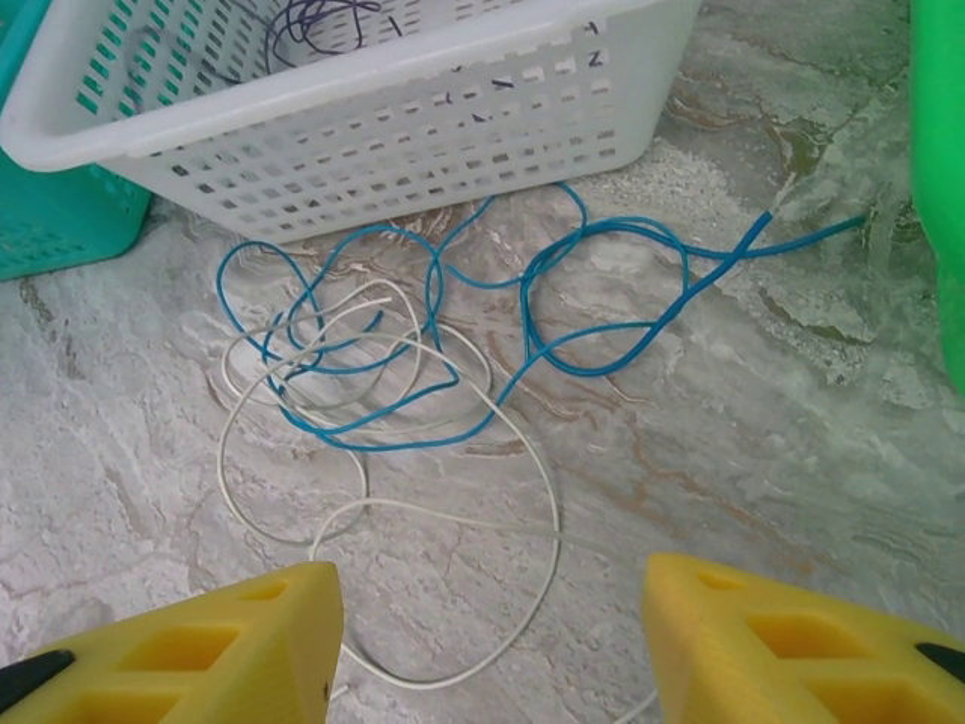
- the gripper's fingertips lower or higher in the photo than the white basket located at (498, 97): lower
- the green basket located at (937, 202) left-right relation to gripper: right
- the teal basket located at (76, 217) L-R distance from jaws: left: 8.0 in
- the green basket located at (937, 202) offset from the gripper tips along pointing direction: 1.8 in
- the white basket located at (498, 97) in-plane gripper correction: right: 0.2 in and up: 2.7 in
